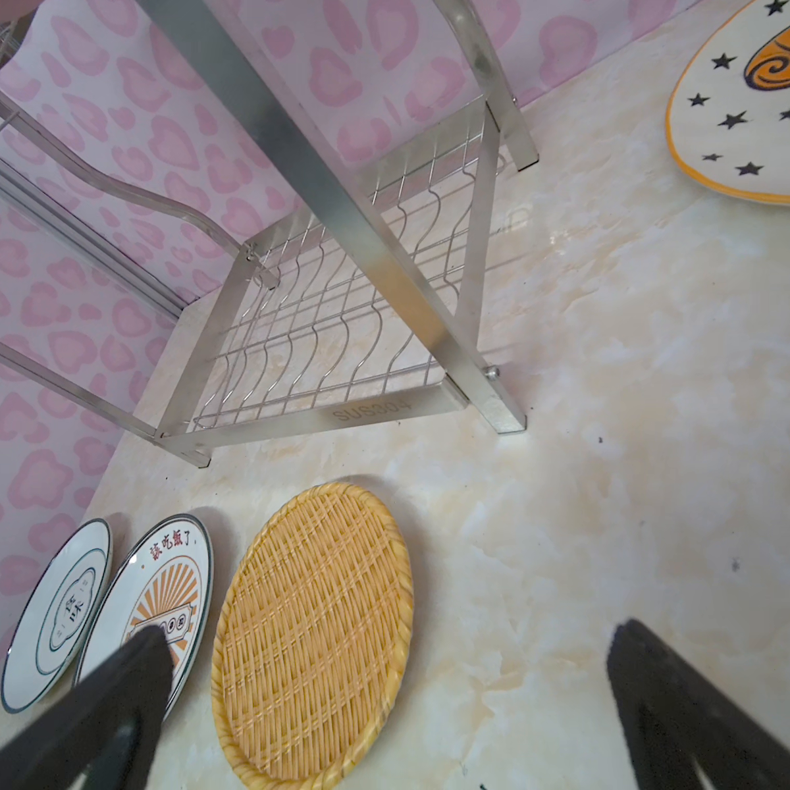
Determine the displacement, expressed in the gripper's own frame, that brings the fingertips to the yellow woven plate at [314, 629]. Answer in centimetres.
Move the gripper 5.1 cm left, 18.2 cm down and 14.3 cm forward.
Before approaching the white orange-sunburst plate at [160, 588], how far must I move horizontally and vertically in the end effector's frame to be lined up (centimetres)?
Shift 23.1 cm left and 27.3 cm down.
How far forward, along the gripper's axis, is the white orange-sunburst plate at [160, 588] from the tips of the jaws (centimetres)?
The white orange-sunburst plate at [160, 588]: 25.5 cm.
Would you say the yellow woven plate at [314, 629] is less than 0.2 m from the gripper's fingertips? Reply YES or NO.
NO
